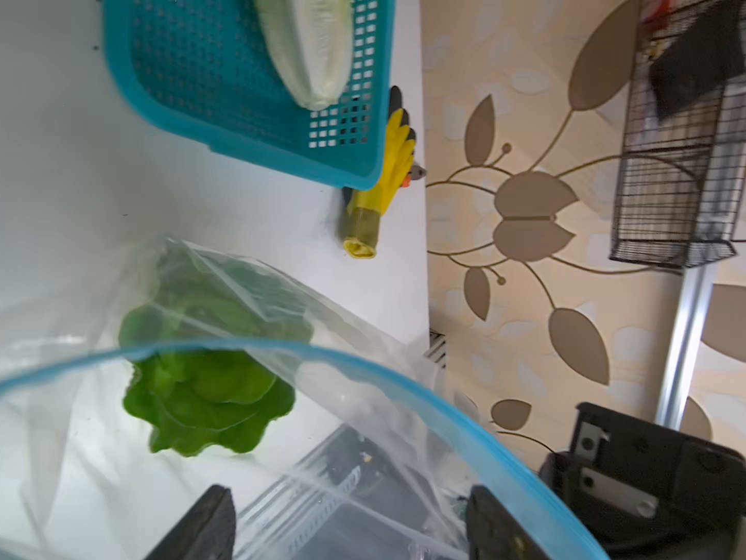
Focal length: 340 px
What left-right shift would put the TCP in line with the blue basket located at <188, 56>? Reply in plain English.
For the fingers to line up with the blue basket located at <188, 56>, the hand should shift 14.7 centimetres left.

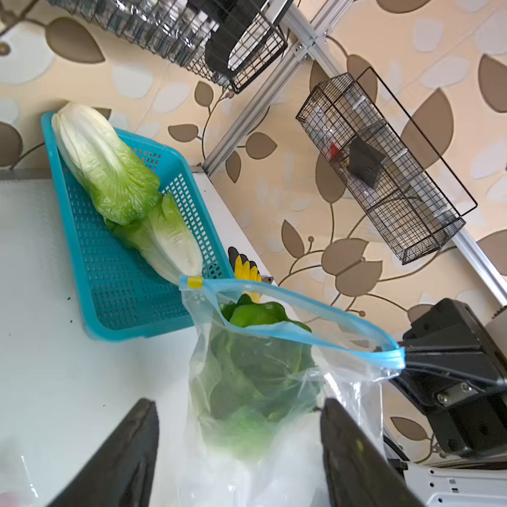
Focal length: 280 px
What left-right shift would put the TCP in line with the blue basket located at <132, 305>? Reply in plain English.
For the fingers to line up with the blue basket located at <132, 305>, the hand should shift 18.0 centimetres left.

